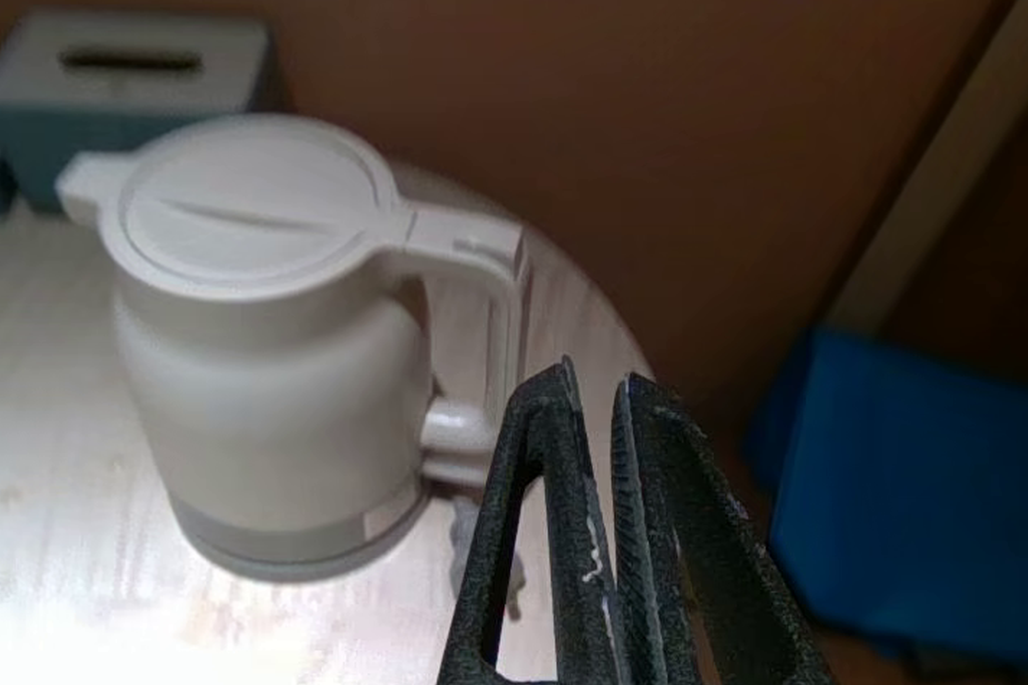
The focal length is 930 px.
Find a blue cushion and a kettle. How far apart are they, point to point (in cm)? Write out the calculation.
Blue cushion: pixel (949, 472), depth ≈ 78.1 cm
Kettle: pixel (270, 241), depth ≈ 35.7 cm
Difference across the image ≈ 46.7 cm
Depth difference = 78.1 − 35.7 = 42.4 cm
Total distance = √(difference across the image² + depth difference²) = √(46.7² + 42.4²) = 63.1 cm
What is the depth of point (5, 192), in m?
0.619
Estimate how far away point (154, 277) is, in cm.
34.6
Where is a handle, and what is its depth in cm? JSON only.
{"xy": [462, 245], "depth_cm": 34.6}
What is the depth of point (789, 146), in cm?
74.8
